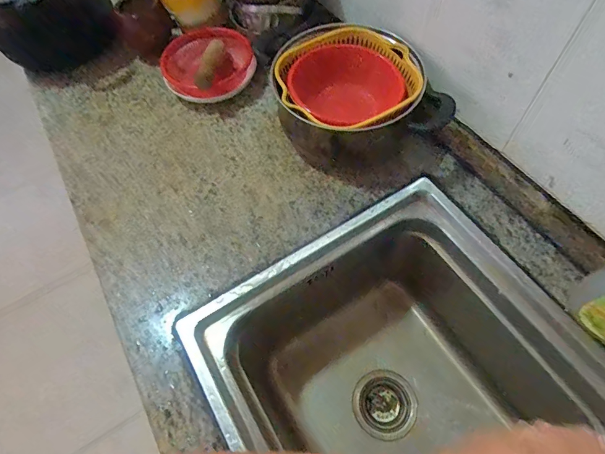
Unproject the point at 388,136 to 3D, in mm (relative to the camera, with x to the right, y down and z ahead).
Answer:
(139, -145, 605)

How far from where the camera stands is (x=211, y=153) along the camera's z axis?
681 mm

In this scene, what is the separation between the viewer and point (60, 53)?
0.921 m

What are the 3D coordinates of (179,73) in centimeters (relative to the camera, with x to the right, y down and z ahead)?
(-24.2, -30.1, 73.8)

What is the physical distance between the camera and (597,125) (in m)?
0.436

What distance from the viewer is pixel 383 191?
2.020 ft

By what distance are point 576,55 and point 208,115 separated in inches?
22.48

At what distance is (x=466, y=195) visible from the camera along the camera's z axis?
0.600 metres

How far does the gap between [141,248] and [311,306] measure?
0.287 metres

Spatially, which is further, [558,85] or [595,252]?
[595,252]

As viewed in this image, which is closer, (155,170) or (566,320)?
(566,320)

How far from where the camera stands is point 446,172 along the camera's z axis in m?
0.621

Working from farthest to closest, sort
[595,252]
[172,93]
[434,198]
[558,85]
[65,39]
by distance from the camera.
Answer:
[65,39]
[172,93]
[434,198]
[595,252]
[558,85]

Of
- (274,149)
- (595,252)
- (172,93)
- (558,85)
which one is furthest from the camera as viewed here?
(172,93)

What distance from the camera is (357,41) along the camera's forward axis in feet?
2.020

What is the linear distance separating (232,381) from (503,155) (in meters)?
0.508

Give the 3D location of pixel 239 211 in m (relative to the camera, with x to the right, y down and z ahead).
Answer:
(-0.104, -0.025, 0.619)

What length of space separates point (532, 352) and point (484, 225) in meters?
0.186

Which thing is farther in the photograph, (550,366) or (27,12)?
(27,12)

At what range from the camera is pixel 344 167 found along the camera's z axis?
62.2cm

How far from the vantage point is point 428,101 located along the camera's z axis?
23.04 inches

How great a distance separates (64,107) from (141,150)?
0.790ft

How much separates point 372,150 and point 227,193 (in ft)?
0.825
